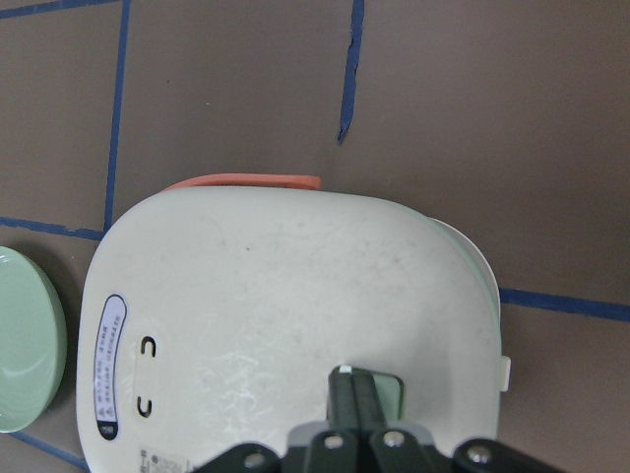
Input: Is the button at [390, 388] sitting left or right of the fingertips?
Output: The lateral correction needed for the button at [390, 388] is to the right.
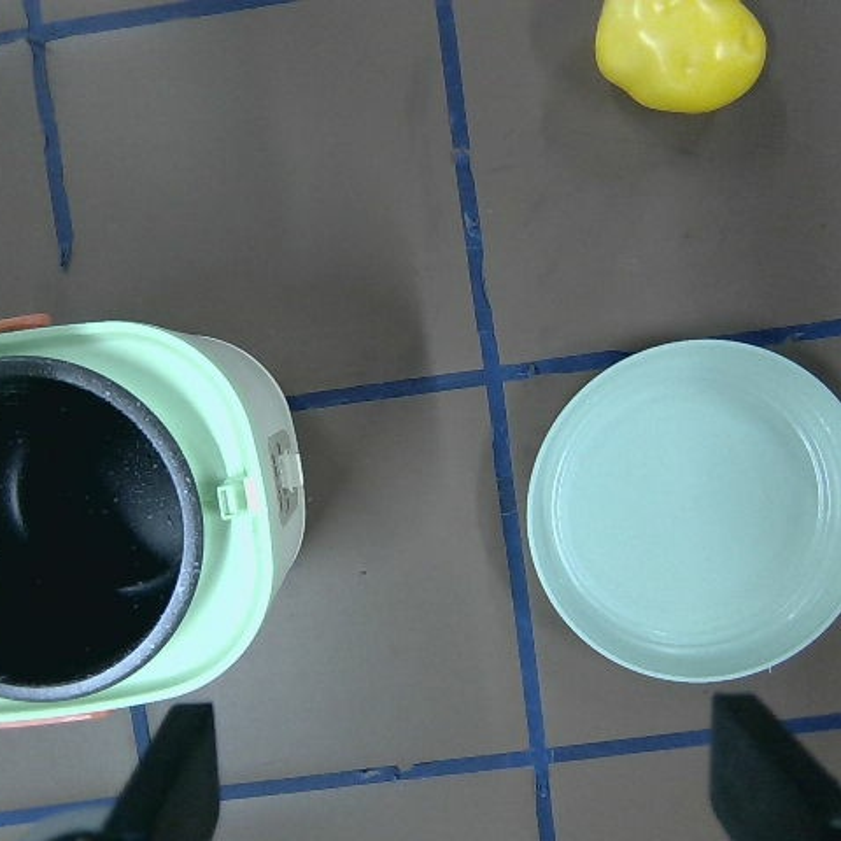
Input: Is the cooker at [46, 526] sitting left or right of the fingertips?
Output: The lateral correction needed for the cooker at [46, 526] is to the left.
